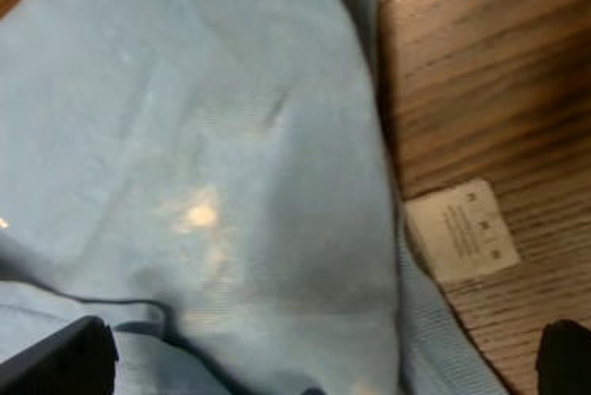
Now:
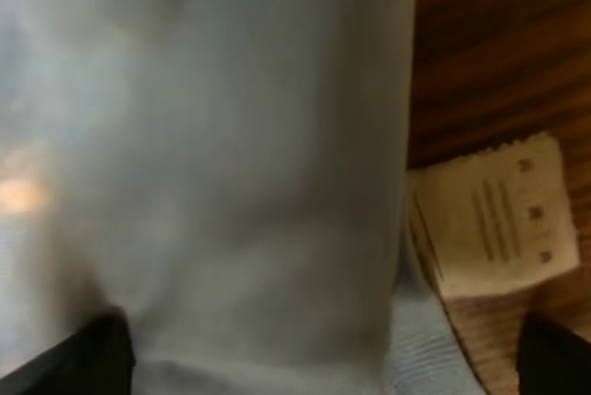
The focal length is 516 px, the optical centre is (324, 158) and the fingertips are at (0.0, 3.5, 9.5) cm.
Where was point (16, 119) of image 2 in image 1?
[202, 175]
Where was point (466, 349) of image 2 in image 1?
[460, 319]
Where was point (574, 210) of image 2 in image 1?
[508, 224]
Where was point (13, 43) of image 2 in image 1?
[201, 141]
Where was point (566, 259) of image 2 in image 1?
[510, 256]
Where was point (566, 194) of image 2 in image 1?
[501, 213]
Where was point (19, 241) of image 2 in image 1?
[200, 241]
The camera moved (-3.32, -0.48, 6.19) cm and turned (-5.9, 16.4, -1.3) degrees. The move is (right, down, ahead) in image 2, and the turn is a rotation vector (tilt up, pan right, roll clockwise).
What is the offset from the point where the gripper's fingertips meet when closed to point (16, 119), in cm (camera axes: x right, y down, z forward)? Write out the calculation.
Same point in image 1: (202, 175)
Lens distortion: small, but there's too little parallax to triangulate reliably
Estimated depth ≈ 8.0 cm
Right of the camera = (x − centre x) × depth ÷ focal length = (16 − 324) × 8.0 ÷ 516 = -4.8 cm
Down from the camera = (y − centre y) × depth ÷ focal length = (119 − 158) × 8.0 ÷ 516 = -0.6 cm
From the fingertips = (right, down, depth) − fingertips = (-4.8, -0.6, 8.0) − (0.0, 3.5, 9.5) = (-4.8, -4.1, -1.5) cm
Would closing now pinch that exact spot? no
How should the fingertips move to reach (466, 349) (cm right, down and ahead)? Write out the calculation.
Same point in image 1: (460, 319)
Lens distortion: small
Corrected for the turn = (460, 319) rotated by (5.9, -16.4, 1.3) degrees = (305, 259)
Disparity in x = 305 − 466 = -161 px
Pixels from centre = 305 − 324 = -19 px
Depth = (focal length × move right − pixels from centre × move ahead) ÷ disparity = (516 × (-3.32) − (-19) × 6.19) ÷ (-161) = (-1713.12 − (-117.61)) ÷ (-161) = -1595.51 ÷ (-161) = 9.9 cm
Right of the camera = (x − centre x) × depth ÷ focal length = (466 − 324) × 9.9 ÷ 516 = 2.7 cm
Down from the camera = (y − centre y) × depth ÷ focal length = (349 − 158) × 9.9 ÷ 516 = 3.7 cm
From the fingertips = (right, down, depth) − fingertips = (2.7, 3.7, 9.9) − (0.0, 3.5, 9.5) = (2.7, 0.2, 0.4) cm
Would closing now pinch that exact spot? maybe
